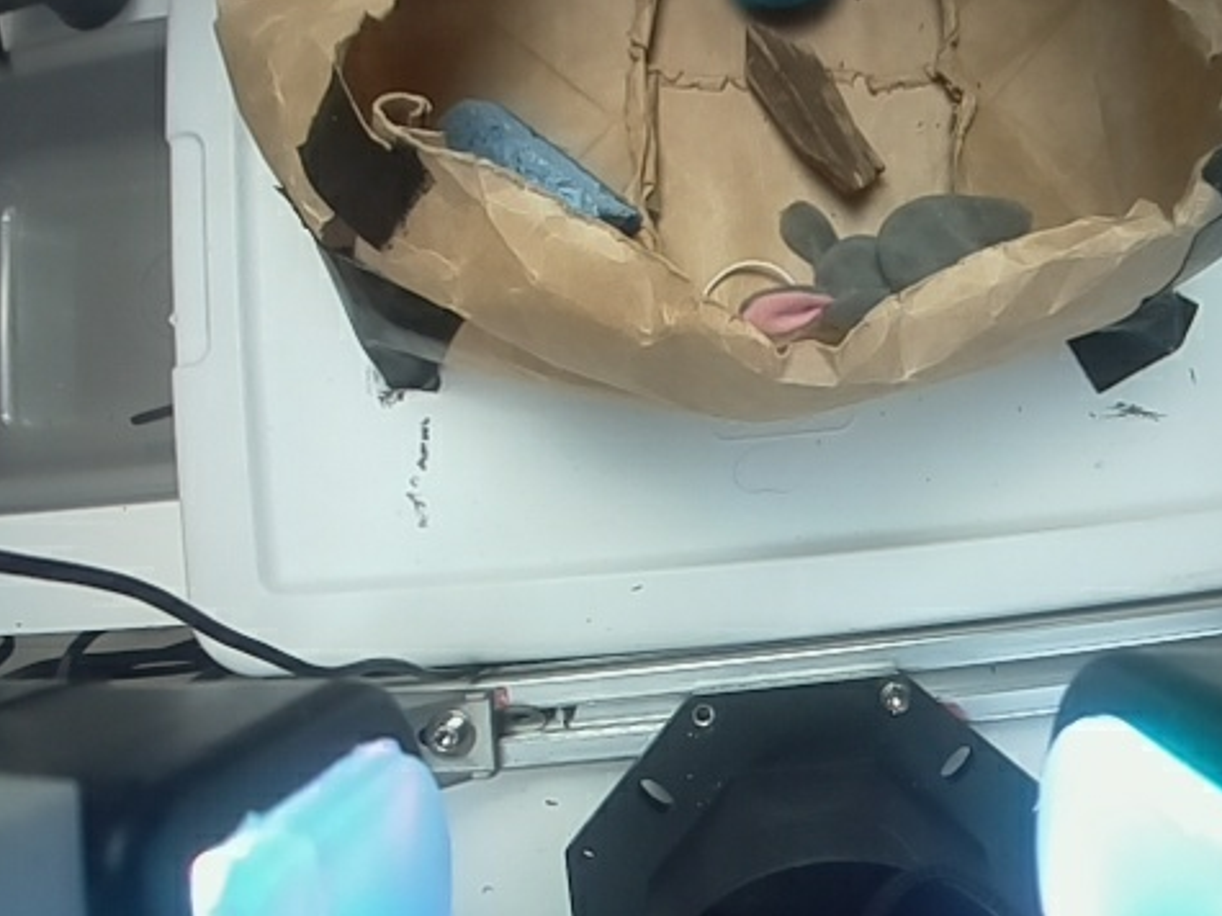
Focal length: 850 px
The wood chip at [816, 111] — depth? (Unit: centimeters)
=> ~28.0 cm
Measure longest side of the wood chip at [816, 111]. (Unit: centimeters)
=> ~7.1 cm
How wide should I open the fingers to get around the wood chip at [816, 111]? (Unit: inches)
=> ~1.0 in
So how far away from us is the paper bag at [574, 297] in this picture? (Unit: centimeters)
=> ~16.5 cm
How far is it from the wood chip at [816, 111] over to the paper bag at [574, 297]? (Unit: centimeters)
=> ~15.4 cm
